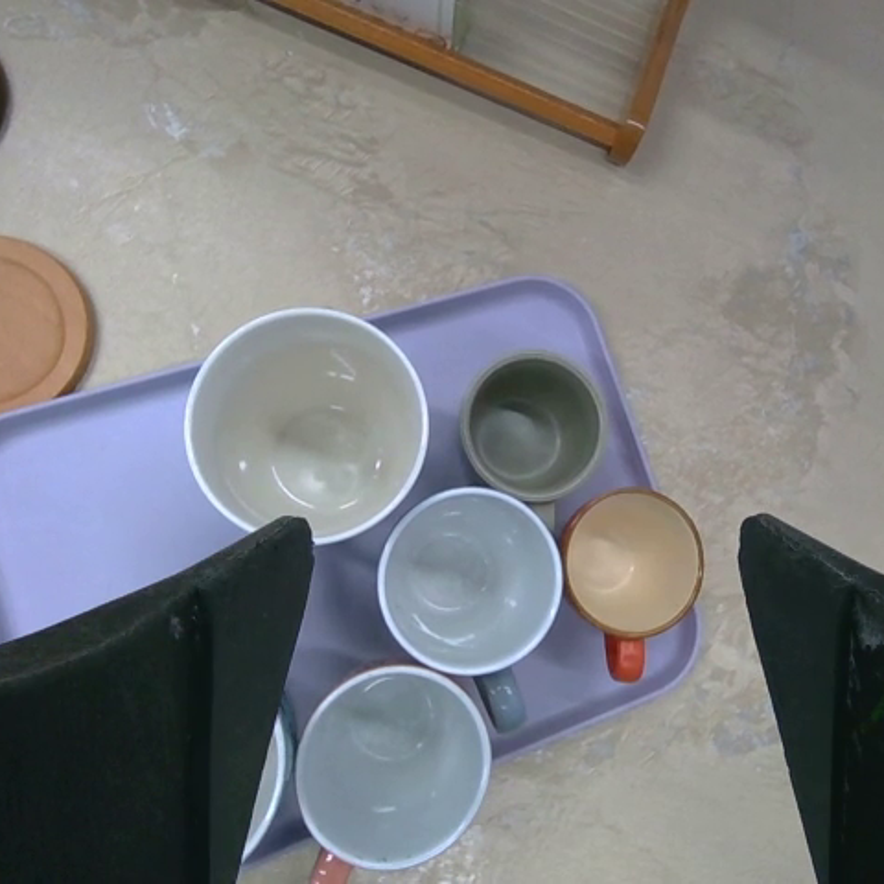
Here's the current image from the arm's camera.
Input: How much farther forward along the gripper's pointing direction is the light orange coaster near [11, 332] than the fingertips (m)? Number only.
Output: 0.165
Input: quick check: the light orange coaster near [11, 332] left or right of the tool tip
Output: left
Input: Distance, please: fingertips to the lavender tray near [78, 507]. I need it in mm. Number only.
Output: 268
